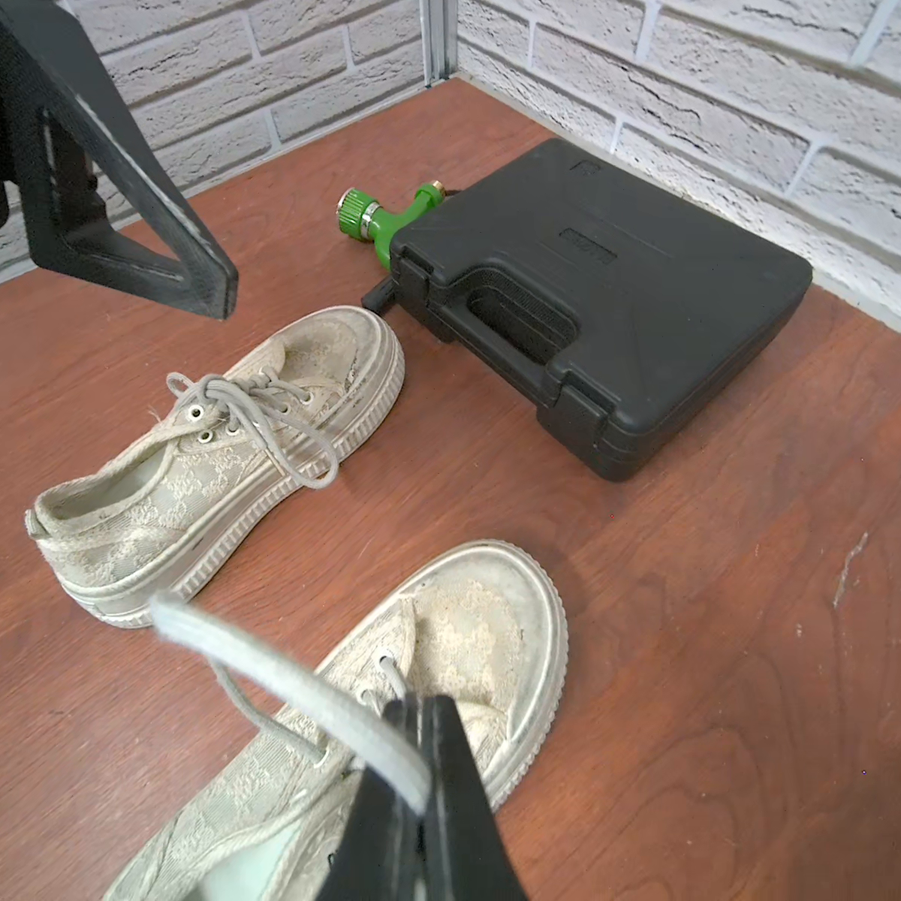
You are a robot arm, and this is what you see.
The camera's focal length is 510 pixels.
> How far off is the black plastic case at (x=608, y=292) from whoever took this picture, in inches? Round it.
13
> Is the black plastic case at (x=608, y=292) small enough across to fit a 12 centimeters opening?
no
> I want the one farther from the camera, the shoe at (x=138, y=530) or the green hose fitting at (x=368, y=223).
green hose fitting
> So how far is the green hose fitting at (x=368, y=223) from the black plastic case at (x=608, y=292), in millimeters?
232
